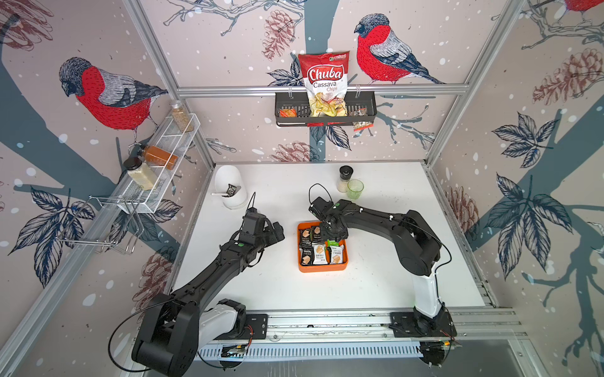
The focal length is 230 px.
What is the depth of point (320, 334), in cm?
73.4
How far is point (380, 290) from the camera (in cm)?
83.9
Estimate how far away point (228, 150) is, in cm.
121.9
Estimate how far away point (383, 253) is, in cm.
90.6
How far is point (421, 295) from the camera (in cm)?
60.4
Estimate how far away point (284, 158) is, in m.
1.260
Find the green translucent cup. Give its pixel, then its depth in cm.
(355, 187), 107.3 cm
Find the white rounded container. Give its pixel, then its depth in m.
(228, 183), 1.059 m
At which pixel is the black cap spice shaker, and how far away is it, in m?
(346, 172), 1.031 m
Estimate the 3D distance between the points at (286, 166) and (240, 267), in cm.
74.3
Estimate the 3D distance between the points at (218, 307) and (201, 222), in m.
0.472
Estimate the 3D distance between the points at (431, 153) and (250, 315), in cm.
112.4
